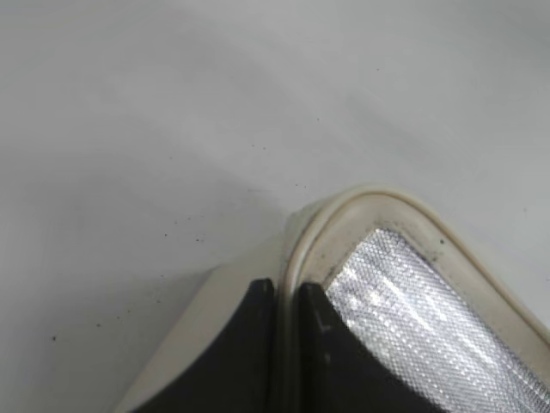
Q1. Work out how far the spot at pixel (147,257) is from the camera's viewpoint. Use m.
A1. ~0.231m

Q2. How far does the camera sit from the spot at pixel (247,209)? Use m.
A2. ~0.259m

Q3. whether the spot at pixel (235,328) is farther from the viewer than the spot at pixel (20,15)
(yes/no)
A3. no

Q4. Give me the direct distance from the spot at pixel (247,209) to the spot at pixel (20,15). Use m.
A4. ~0.178m

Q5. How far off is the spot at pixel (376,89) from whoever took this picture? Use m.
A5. ~0.324m

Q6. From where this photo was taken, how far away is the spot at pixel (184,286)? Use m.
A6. ~0.231m

